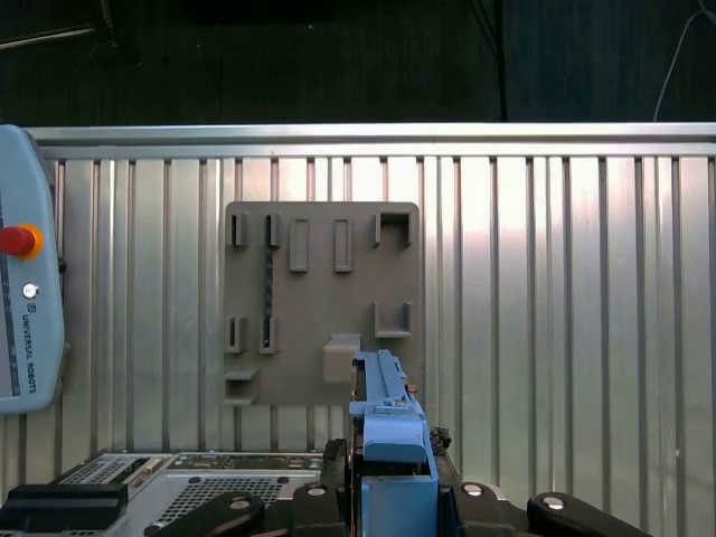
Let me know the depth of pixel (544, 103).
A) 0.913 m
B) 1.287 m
B)
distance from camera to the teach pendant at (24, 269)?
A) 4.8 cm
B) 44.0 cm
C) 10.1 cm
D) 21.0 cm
B)
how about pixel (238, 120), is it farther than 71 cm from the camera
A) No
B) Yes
B)
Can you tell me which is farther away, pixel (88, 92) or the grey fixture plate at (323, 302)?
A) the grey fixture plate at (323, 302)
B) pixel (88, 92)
B)
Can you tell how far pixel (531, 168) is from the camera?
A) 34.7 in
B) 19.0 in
B)
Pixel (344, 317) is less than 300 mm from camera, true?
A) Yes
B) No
B)
